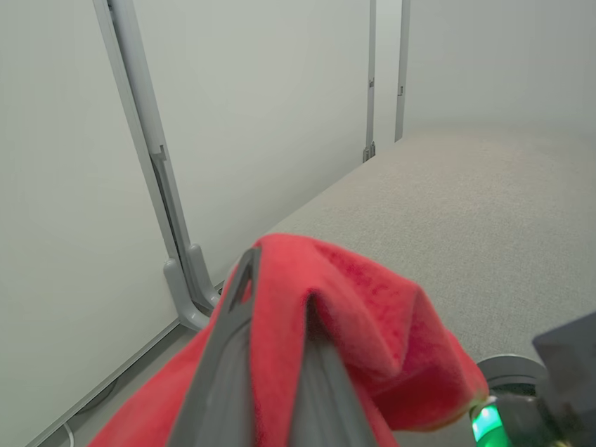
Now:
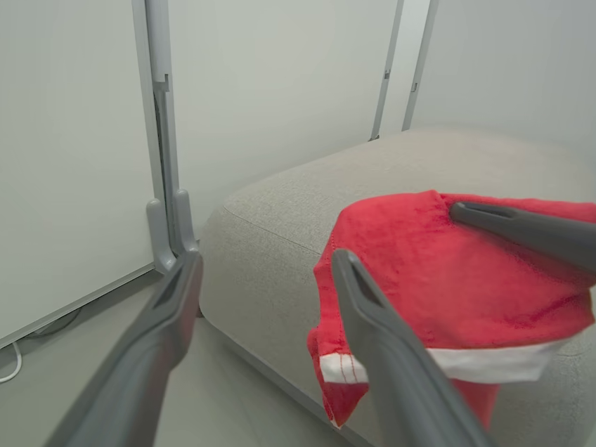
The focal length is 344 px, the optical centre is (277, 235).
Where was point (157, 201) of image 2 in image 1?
[172, 261]
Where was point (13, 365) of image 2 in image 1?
[66, 443]
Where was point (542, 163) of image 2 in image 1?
[540, 161]
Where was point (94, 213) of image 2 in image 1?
[116, 288]
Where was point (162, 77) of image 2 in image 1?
[158, 149]
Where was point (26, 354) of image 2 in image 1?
[76, 431]
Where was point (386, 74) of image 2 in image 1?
[370, 83]
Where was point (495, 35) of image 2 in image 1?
[472, 30]
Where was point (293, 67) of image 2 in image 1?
[279, 102]
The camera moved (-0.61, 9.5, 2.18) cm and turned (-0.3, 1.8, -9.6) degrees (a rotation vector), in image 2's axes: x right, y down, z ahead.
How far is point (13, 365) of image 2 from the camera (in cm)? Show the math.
In image 1: (66, 443)
Lens distortion: too large to triangulate
Depth by eye ≈ 66.4 cm
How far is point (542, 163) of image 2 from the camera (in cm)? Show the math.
In image 1: (540, 161)
Lens distortion: too large to triangulate
Depth by eye ≈ 78.4 cm
